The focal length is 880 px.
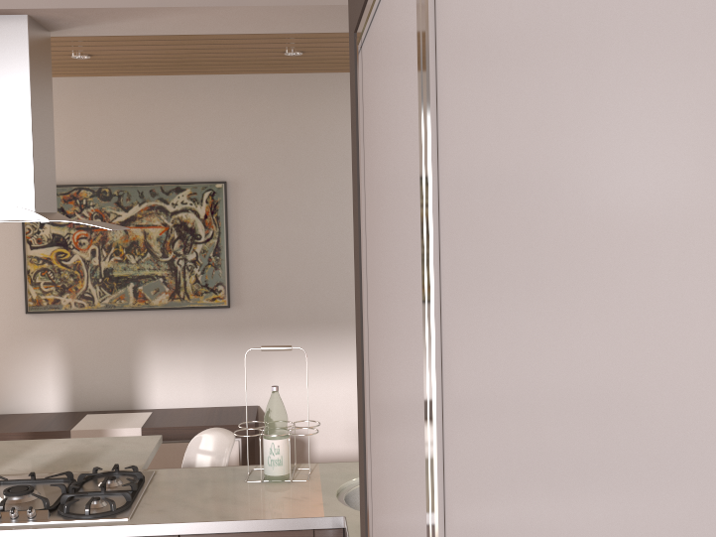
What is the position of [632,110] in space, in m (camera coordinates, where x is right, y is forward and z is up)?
(0.08, 0.25, 0.05)

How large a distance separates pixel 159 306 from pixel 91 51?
65.9 inches

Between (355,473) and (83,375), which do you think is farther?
(83,375)

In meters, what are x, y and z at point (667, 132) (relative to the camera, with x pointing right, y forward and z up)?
(0.08, 0.23, 0.04)

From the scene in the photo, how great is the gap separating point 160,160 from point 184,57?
853mm

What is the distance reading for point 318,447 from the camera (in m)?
5.67

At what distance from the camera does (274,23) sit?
2845mm

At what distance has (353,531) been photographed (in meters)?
2.51

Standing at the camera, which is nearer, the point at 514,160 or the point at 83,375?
the point at 514,160

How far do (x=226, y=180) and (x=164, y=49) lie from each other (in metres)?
1.11

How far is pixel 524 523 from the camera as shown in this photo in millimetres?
391

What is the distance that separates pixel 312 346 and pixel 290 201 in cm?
94

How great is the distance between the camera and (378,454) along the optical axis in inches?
43.1

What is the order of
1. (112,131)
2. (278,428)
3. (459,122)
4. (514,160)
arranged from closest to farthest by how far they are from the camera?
(514,160)
(459,122)
(278,428)
(112,131)

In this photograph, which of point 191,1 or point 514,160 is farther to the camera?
point 191,1

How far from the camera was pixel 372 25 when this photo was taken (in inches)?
40.1

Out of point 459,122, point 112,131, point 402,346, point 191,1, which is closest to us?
point 459,122

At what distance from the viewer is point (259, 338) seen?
5.60 metres

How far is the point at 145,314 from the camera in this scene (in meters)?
5.54

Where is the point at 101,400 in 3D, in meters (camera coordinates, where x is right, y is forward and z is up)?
(-1.63, 5.55, -0.84)

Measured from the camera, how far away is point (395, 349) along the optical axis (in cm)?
88

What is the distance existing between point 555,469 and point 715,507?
0.13 m

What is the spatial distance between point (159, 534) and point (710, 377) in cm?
259
